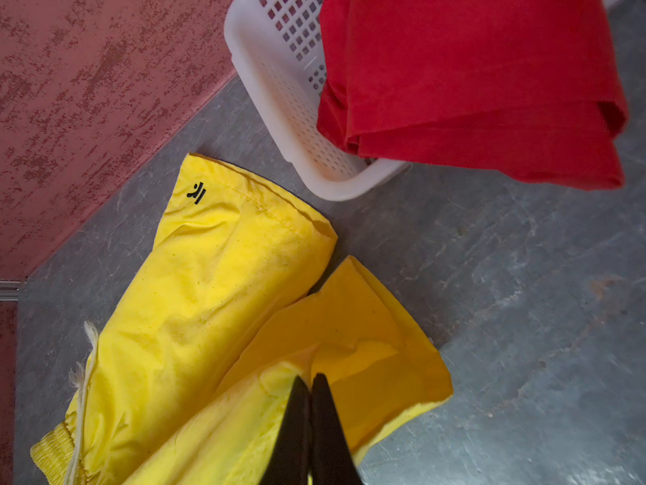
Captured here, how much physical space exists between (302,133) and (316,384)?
0.694 feet

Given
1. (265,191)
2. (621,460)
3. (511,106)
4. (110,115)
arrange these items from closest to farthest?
1. (511,106)
2. (621,460)
3. (265,191)
4. (110,115)

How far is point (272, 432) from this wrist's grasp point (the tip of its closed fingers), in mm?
51

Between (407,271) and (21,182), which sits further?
(21,182)

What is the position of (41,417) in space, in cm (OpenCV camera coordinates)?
(-55.0, 31.9, 49.8)

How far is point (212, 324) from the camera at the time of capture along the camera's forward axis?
13.42 inches

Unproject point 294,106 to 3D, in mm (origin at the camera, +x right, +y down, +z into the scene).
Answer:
(-31, -135, 282)

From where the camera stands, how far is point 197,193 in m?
0.400

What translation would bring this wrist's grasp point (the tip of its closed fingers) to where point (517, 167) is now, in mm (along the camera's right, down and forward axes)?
(109, -85, 54)

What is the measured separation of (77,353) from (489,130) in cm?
69.0

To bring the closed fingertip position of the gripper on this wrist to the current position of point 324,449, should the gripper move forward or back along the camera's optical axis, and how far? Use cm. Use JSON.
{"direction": "back", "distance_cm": 3.1}

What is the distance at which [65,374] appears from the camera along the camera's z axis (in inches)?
19.20

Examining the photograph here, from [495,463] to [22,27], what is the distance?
630 millimetres

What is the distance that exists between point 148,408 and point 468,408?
0.388 metres

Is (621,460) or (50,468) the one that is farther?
(50,468)

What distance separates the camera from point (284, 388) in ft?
0.368

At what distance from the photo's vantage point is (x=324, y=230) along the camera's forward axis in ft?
1.002

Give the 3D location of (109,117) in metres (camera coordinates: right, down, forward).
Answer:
(-0.350, -0.192, 0.416)

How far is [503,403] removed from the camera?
0.230 metres

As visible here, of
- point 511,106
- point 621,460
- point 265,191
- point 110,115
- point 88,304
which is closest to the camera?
point 511,106

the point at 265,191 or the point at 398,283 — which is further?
the point at 265,191

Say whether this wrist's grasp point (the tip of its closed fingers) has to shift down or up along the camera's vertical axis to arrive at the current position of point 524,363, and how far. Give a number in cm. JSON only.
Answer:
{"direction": "down", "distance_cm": 4.2}

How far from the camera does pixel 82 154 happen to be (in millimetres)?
451

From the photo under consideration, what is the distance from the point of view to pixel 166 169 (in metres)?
0.456

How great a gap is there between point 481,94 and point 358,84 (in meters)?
0.071

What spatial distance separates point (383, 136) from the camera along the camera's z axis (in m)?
0.181

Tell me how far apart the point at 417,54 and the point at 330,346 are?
15.2 cm
